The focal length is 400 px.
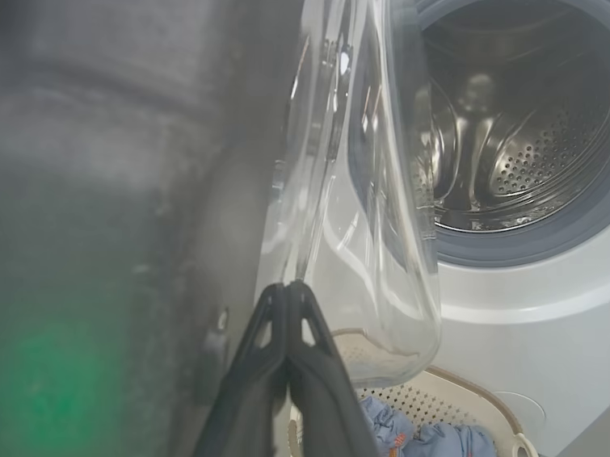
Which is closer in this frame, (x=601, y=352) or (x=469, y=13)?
(x=469, y=13)

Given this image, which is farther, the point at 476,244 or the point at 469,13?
the point at 476,244

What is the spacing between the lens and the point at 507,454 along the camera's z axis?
509 mm

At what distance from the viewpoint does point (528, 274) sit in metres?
0.502

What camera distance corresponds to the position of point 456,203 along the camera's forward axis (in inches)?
20.27

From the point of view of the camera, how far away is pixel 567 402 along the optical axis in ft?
1.815

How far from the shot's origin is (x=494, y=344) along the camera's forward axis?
1.792 ft

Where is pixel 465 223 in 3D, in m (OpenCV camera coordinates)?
(0.206, -0.006, 0.517)

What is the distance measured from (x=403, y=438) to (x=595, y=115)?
45.6 centimetres

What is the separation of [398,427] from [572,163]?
389 millimetres

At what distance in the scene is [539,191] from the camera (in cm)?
47.1

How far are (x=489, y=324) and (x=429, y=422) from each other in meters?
0.191

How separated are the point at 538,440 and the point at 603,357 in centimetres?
18.7

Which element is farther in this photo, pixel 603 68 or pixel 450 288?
pixel 450 288

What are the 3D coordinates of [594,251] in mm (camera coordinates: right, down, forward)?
(334, 27, 462)

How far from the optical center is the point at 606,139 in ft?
1.355

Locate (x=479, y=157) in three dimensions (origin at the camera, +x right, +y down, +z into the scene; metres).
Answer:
(0.210, -0.085, 0.482)

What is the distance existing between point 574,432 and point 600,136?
42.9 centimetres

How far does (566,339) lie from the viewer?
1.666ft

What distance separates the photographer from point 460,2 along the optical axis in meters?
0.389

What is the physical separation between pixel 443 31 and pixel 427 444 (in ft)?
1.691
